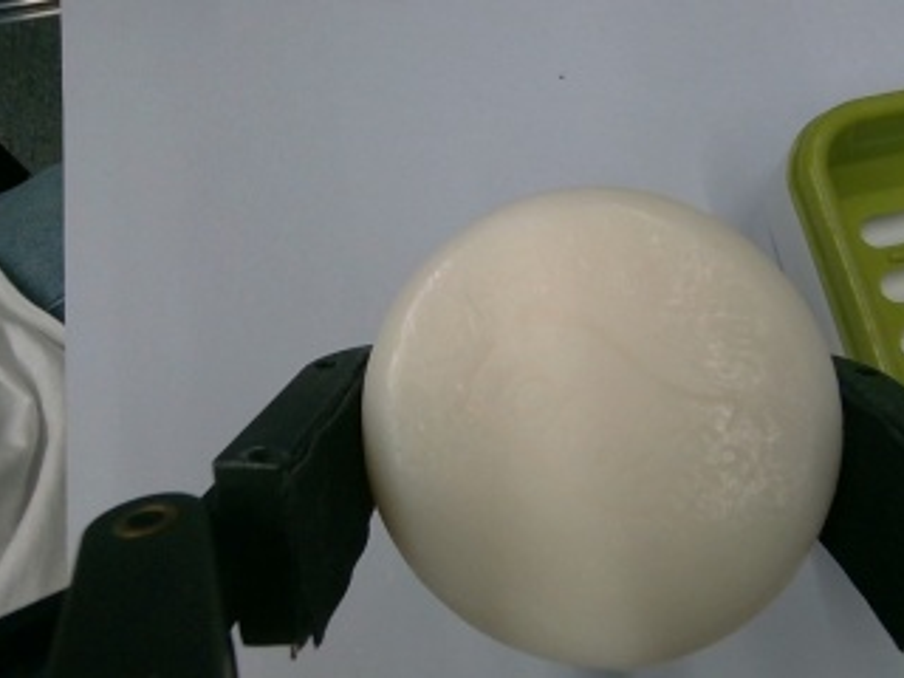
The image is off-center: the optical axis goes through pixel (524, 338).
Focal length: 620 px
Taking the camera as the origin, where is the round white soap bar? Express it as x, y, z in inches along x right, y down, z forward.
=> (0.4, 0.3, 2.8)
